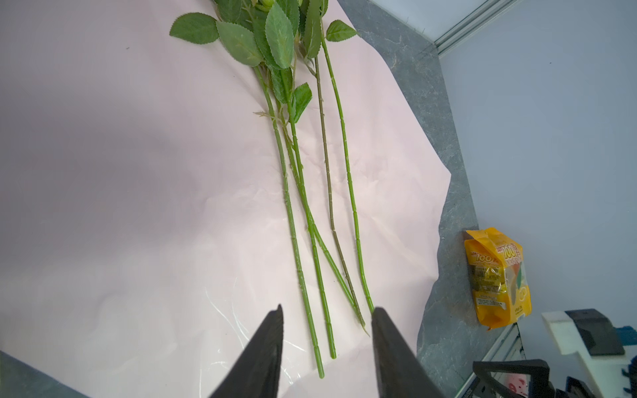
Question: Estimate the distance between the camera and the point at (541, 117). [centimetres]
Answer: 49.3 centimeters

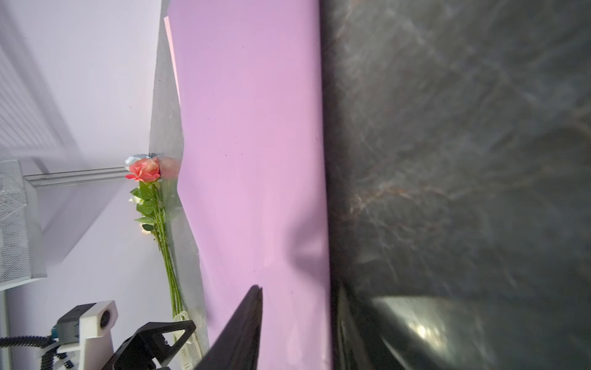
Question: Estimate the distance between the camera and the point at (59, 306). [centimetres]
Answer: 62.7 centimeters

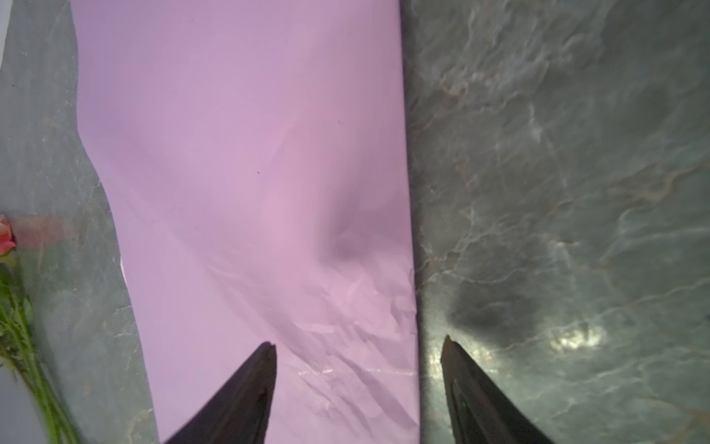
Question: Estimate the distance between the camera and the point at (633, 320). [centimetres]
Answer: 8.1 centimeters

